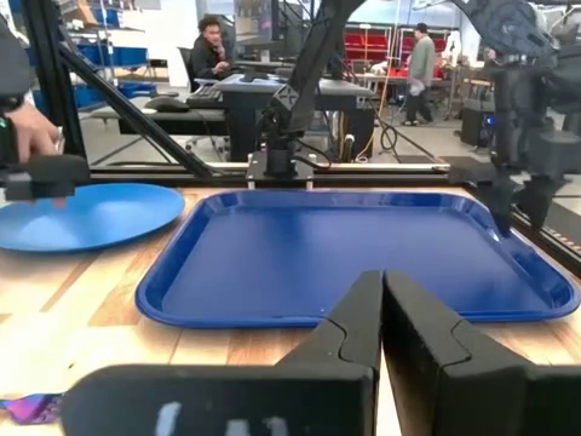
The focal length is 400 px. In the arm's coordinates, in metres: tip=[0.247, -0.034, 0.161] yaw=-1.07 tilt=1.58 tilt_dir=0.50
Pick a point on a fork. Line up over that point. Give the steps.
Fork: at (33, 409)
Where the gripper would land: below the image
Gap right in the image ≈ -0.217 m
Gap up in the image ≈ 0.116 m
Image right, in the arm's axes = (cos(yaw), sin(yaw)) = (cos(-1.07), sin(-1.07)) = (0.480, -0.877)
Image up, in the arm's axes = (-sin(yaw), cos(yaw)) = (0.877, 0.480)
Move = gap right · image right + gap up · image up = -0.217 · (0.480, -0.877) + 0.116 · (0.877, 0.480) = (-0.002, 0.246) m
Goal = tip + move = (0.247, -0.034) + (-0.002, 0.246) = (0.245, 0.212) m
Distance to move = √((-0.002)² + 0.246²) = 0.246 m
Lined up already (within 0.02 m)? 0.246 ≥ 0.02, so no
